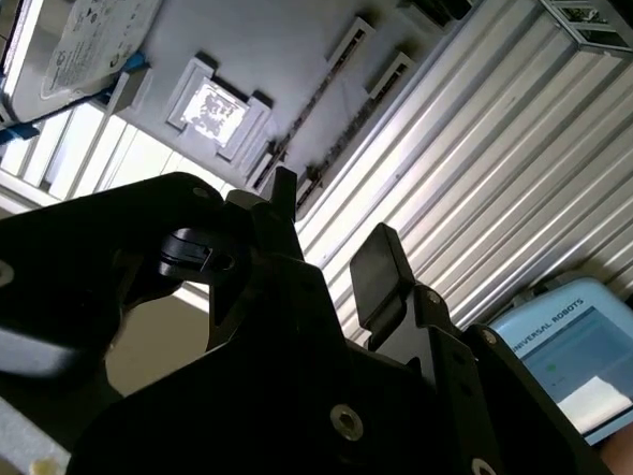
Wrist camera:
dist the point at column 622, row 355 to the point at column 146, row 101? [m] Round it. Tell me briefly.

My estimate is 0.48 meters.

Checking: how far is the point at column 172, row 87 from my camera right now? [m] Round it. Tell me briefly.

It's roughly 0.30 meters from the lens.

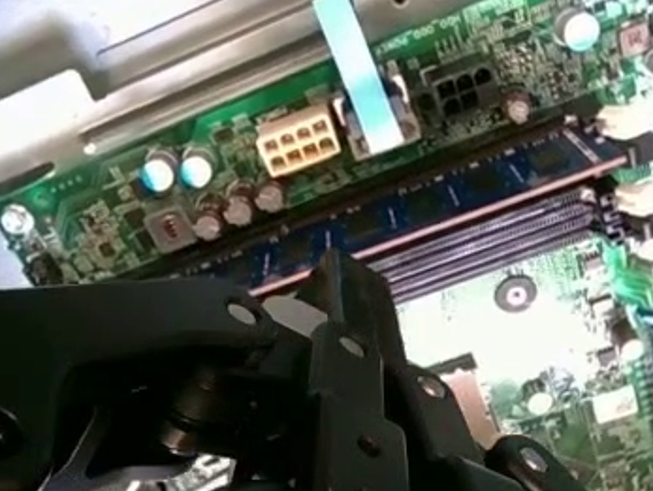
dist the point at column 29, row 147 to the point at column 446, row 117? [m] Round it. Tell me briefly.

My estimate is 0.11 meters.

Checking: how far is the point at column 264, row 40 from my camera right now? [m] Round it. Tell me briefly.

It's roughly 0.19 meters from the lens.

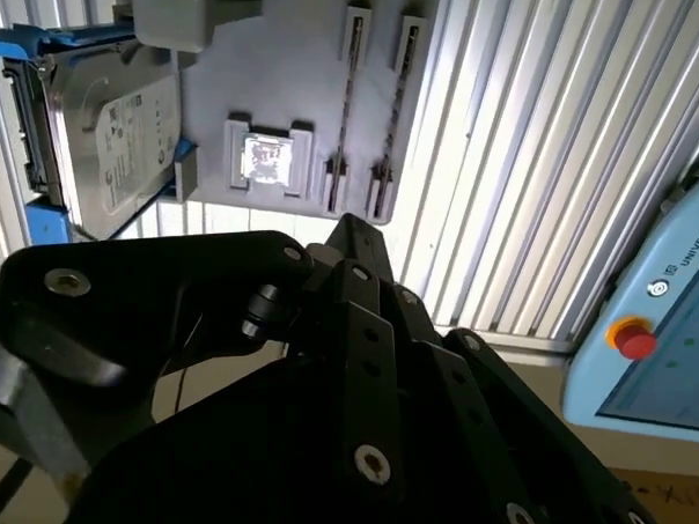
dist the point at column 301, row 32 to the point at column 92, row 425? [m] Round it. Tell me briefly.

My estimate is 0.30 meters.

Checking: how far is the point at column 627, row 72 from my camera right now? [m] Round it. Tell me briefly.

It's roughly 0.33 meters from the lens.

